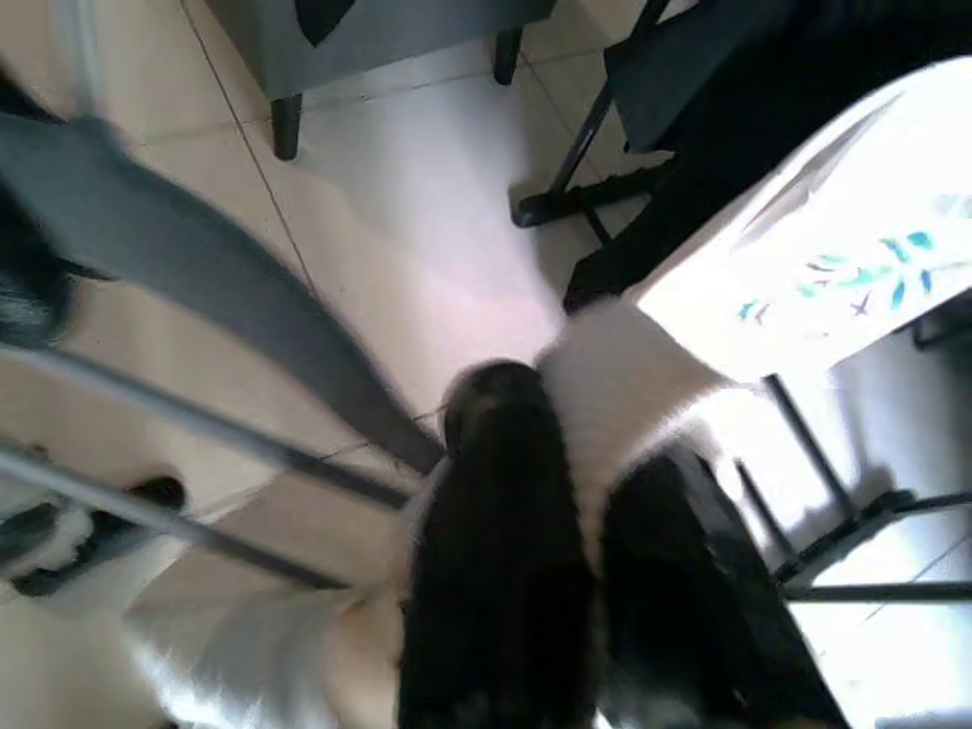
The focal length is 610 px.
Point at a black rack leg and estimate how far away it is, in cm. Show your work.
Position in the image: (508, 41)
Endpoints: (500, 84), (511, 31)
Apparent size = √((511 - 500)² + (84 - 31)²) = 54 px
True size ≈ 8.5 cm
Depth = focal length · true size / apparent size = 610 · 8.5 / 54 = 96.0 cm
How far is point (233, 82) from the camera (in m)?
0.901
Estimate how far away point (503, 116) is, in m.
0.967
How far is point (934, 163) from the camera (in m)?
0.443
